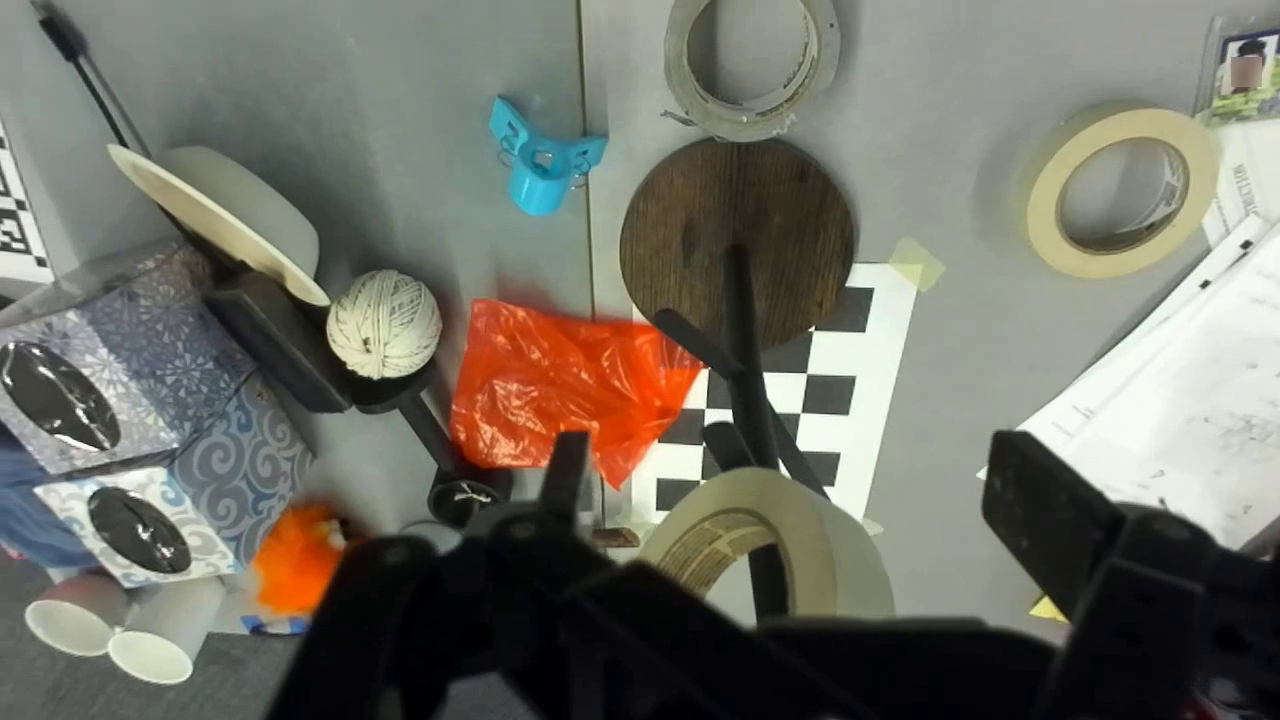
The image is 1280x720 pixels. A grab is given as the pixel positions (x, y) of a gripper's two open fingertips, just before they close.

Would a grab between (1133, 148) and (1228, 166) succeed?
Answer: No

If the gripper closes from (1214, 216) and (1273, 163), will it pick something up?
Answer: No

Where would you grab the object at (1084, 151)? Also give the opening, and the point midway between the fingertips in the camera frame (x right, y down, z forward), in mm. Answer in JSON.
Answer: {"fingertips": [[1138, 159], [1196, 102]], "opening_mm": 44, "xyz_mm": [344, -151, 481]}

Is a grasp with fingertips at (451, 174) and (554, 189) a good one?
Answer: No

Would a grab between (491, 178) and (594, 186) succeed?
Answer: Yes

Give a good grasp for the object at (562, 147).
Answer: [[493, 158], [591, 190]]

